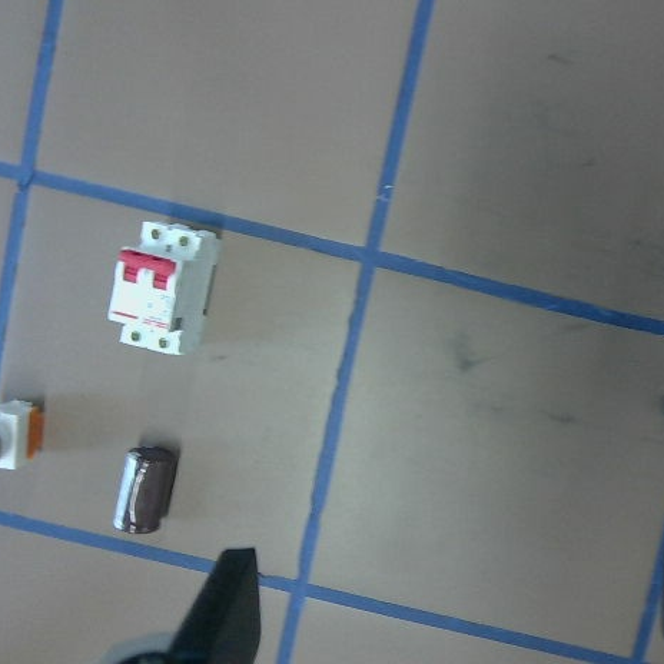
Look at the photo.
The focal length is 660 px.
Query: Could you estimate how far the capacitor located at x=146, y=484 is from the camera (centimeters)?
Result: 44.7 centimeters
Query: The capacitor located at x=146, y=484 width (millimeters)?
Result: 33 millimeters
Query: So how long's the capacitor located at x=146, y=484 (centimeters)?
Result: 5.8 centimeters
